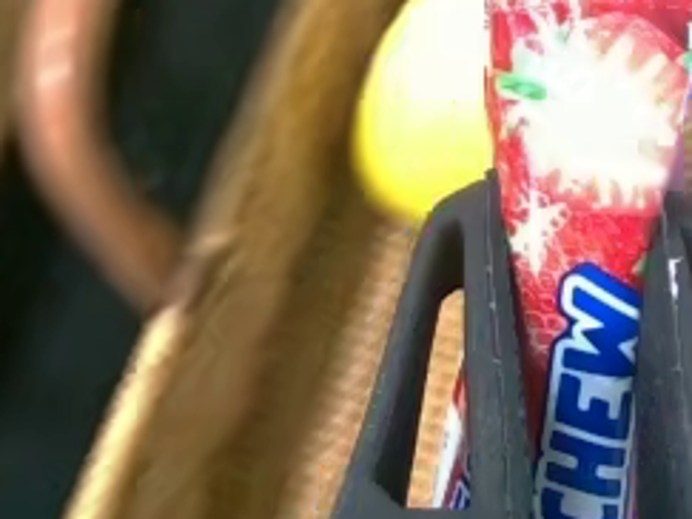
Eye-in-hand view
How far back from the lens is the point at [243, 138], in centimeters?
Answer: That's 23.3 centimeters.
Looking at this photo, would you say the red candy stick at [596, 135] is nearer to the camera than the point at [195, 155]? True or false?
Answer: True
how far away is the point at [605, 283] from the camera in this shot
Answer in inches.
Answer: I'd say 3.9 inches.
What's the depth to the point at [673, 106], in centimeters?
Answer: Somewhere near 9.3 centimeters.
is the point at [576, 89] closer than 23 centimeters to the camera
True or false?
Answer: True
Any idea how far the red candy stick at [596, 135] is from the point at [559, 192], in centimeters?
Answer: Looks like 0.7 centimeters.
